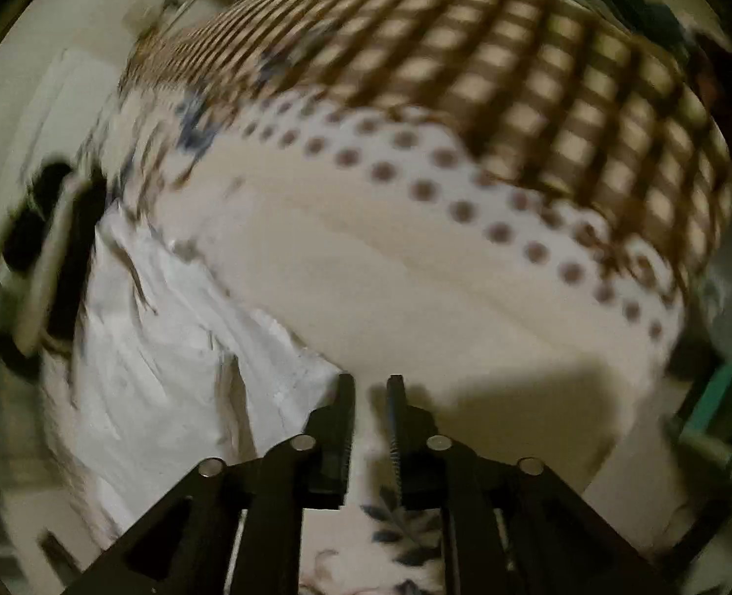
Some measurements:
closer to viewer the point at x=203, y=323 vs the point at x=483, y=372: The point at x=483, y=372.
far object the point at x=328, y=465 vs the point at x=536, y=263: The point at x=536, y=263.
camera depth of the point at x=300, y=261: 15 cm.
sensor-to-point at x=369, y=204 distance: 14 cm.
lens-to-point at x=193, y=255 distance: 19 cm.
